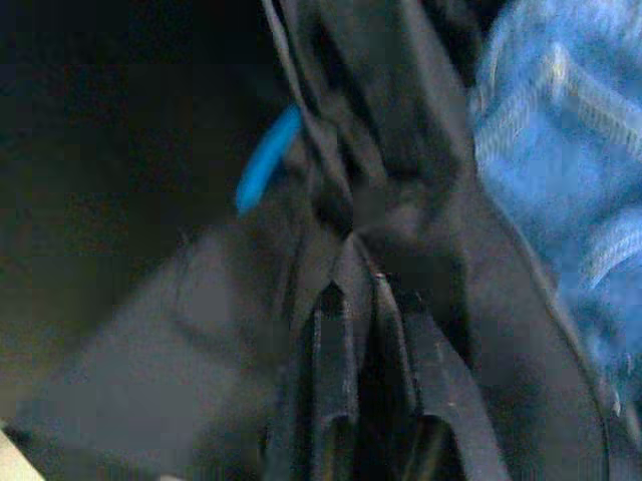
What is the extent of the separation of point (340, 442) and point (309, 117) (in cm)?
12.0

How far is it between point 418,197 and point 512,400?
6.1 centimetres

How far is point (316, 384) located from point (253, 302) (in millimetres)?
90

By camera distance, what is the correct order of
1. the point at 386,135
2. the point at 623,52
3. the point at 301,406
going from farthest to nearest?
the point at 623,52 > the point at 386,135 > the point at 301,406

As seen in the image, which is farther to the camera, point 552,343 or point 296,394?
point 552,343

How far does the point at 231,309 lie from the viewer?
0.153 meters

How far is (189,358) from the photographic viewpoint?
139mm

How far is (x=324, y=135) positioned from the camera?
6.05 inches

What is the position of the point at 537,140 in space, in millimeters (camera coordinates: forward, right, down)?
(209, 112, -49)

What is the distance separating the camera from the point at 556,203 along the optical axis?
21.0 centimetres

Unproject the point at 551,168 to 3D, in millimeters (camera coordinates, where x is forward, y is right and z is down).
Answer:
(210, 119, -35)

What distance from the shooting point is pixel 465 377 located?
0.074 m

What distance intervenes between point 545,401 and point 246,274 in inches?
4.34

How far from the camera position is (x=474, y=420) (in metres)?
0.066

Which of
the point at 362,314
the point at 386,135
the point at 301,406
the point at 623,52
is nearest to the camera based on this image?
the point at 301,406

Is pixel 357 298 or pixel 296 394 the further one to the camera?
pixel 357 298

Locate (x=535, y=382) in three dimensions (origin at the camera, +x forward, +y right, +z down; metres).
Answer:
(0.105, 0.056, 0.039)

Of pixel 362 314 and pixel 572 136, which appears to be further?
pixel 572 136

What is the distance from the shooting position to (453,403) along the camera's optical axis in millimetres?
68

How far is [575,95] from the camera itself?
0.659 feet

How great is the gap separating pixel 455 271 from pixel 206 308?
0.301 ft

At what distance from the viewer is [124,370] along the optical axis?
13.4 cm

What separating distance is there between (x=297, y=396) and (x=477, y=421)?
0.030 m
